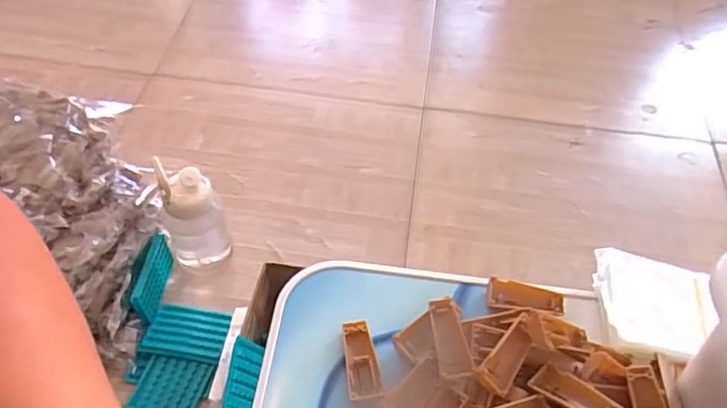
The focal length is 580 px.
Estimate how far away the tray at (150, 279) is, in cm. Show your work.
Edge pixels: (164, 236), (138, 317)
Physical span ≈ 13.5 cm
Span in the image = √((164 - 138)² + (317 - 236)²) = 85 px
Depth = focal length · physical span / span in the image = 580 · 13.5 / 85 = 92.1 cm
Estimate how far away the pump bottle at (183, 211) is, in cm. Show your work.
Edge pixels: (153, 156), (225, 259)
Physical span ≈ 19.7 cm
Span in the image = √((225 - 153)² + (259 - 156)²) = 126 px
Depth = focal length · physical span / span in the image = 580 · 19.7 / 126 = 90.7 cm
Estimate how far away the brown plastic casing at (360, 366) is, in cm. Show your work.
Edge pixels: (354, 321), (367, 399)
Physical span ≈ 4.8 cm
Span in the image = √((367 - 354)² + (399 - 321)²) = 79 px
Depth = focal length · physical span / span in the image = 580 · 4.8 / 79 = 35.2 cm
